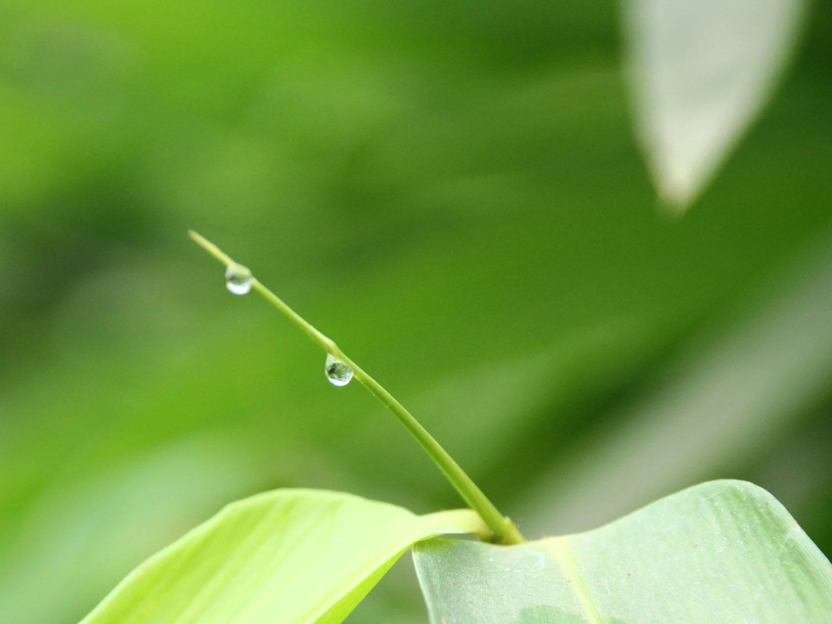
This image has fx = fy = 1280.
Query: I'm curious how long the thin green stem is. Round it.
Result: 4 centimeters
